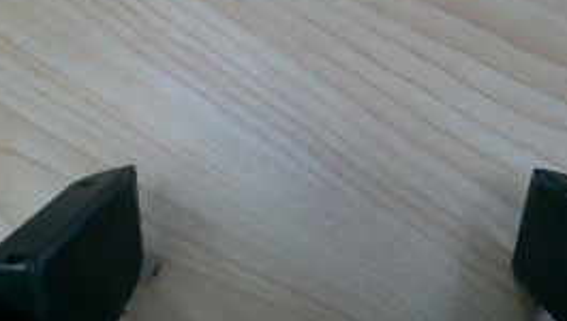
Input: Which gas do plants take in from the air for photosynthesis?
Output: Plants take in carbon dioxide for photosynthesis.
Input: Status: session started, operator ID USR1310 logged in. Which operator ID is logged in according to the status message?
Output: The operator ID logged in is USR1310.
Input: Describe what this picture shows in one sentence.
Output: A close view of a pale wood-grain surface, with a dark gripper finger at each side of the frame.
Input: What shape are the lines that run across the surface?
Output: Long, gently curving streaks
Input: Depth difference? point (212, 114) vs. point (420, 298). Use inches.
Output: 0.9 in
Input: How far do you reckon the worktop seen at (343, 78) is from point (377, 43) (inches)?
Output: 0.6 in
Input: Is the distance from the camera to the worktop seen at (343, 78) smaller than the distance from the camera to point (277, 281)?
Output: no
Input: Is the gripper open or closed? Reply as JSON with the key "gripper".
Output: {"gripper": "open"}
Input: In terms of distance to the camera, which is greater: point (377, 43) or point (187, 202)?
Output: point (377, 43)
